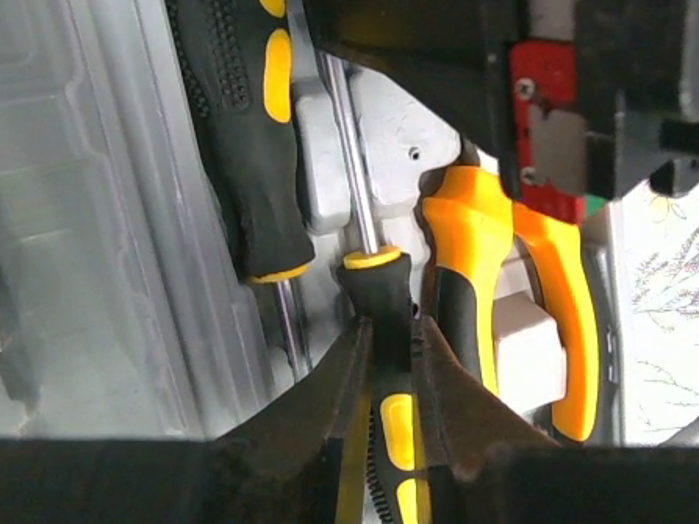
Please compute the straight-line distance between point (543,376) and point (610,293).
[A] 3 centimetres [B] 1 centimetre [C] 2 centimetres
[A]
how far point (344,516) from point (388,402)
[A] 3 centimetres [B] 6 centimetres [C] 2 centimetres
[B]
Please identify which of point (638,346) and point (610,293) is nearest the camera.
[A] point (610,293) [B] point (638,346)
[A]
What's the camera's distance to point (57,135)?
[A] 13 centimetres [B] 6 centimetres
[A]
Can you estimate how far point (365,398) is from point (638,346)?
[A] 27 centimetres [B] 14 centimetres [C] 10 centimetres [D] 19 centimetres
[B]
